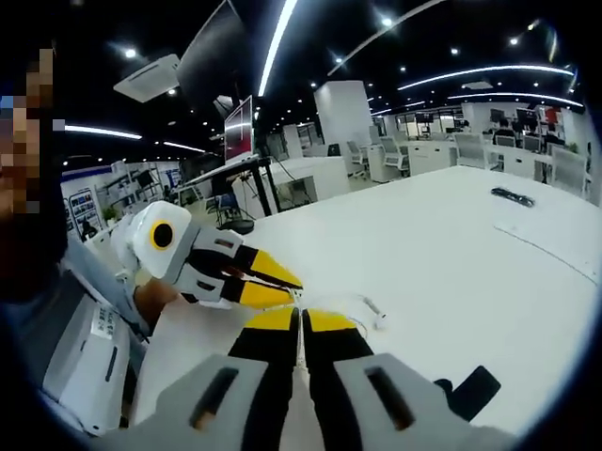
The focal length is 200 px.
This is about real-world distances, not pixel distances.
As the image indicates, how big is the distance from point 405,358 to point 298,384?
0.309 ft

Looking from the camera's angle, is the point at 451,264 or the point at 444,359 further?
the point at 451,264

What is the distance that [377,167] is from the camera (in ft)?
10.896

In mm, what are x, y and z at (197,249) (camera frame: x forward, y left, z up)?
(184, 106, -27)

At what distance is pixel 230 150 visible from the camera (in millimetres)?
851

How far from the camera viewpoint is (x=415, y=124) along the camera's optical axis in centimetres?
444.8

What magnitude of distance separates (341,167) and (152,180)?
4970 mm

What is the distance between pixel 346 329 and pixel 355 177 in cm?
452.1

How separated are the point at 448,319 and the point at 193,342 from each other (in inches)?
11.10

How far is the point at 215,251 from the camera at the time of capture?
0.611ft

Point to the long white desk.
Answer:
(442,244)

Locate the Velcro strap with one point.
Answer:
(470, 390)

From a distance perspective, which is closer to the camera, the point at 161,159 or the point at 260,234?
the point at 260,234

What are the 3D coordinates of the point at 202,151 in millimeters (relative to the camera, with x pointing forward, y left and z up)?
(5240, 2955, 2179)

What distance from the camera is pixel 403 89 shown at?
4.287 metres

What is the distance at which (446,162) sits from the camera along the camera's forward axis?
189.9 cm

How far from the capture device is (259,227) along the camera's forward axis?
51.3 centimetres

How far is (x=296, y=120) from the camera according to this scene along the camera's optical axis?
5256mm
